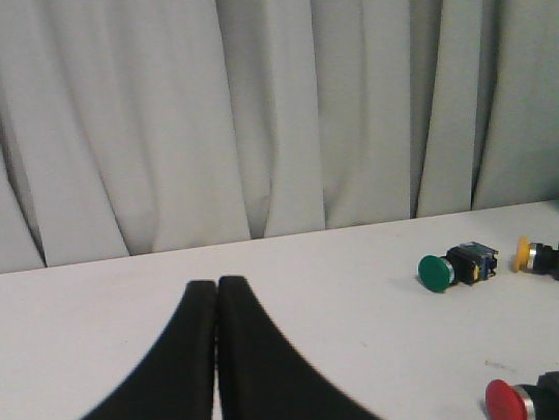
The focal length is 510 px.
**Question:** Sorting objects by depth in ascending order, with depth measured from the camera, which comes first, the red button @ (507, 410) or the green button @ (436, 271)?
**Answer:** The red button

**Question:** To push the green button @ (436, 271) aside, should the gripper travel along the left or right part of the frame?
**Answer:** Right

